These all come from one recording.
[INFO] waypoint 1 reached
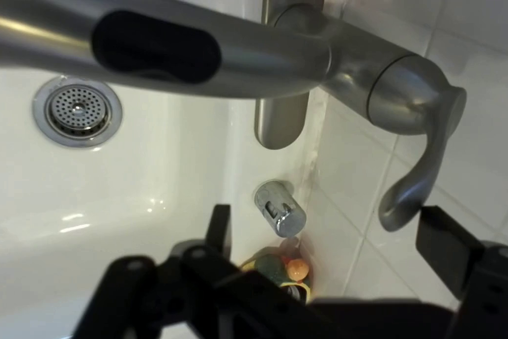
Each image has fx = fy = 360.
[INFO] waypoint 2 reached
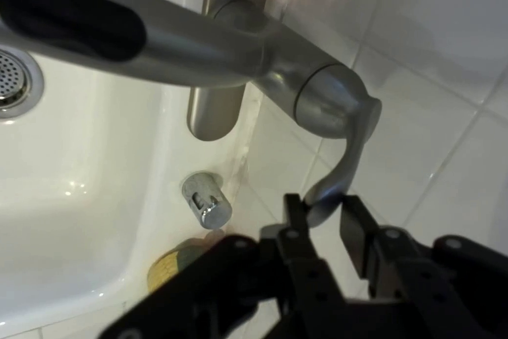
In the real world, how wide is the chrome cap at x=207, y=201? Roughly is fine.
I'd put it at 42 mm.
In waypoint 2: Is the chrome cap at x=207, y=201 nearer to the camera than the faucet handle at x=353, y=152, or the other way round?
The faucet handle is nearer.
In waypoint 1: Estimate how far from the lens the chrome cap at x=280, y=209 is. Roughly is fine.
Close to 427 mm.
